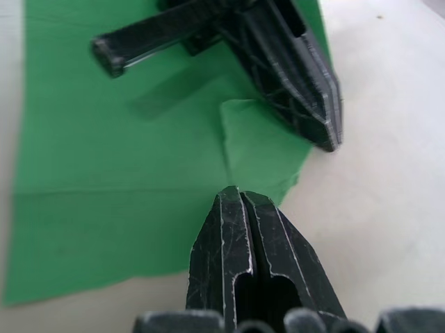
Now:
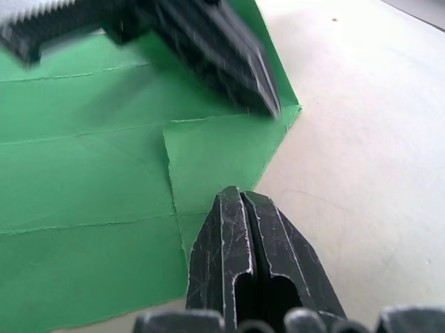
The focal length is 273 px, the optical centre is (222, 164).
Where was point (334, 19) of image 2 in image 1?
[379, 17]
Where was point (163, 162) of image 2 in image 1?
[216, 138]
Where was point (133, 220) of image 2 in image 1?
[190, 189]
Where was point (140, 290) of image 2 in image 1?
hidden
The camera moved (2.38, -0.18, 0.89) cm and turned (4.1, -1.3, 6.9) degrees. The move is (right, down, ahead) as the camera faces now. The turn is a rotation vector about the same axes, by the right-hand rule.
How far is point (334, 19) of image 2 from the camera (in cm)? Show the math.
Same point in image 1: (379, 17)
Lens distortion: small
With the camera's turn undone = (379, 17) rotated by (-4.1, 1.3, -6.9) degrees = (364, 22)
Shift in x = 364 − 334 = 30 px
Pixels from centre = 364 − 222 = 142 px
Depth = (focal length × move right − pixels from centre × move ahead) / shift = (273 × 2.38 − 142 × 0.89) / 30 = (649.74 − 126.38) / 30 = 523.36 / 30 = 17.4 cm
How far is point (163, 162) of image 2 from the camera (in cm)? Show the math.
Same point in image 1: (216, 138)
Lens distortion: small
With the camera's turn undone = (216, 138) rotated by (-4.1, 1.3, -6.9) degrees = (220, 158)
Shift in x = 220 − 163 = 57 px
Pixels from centre = 220 − 222 = -2 px
Depth = (focal length × move right − pixels from centre × move ahead) / shift = (273 × 2.38 − (-2) × 0.89) / 57 = (649.74 − (-1.78)) / 57 = 651.52 / 57 = 11.4 cm
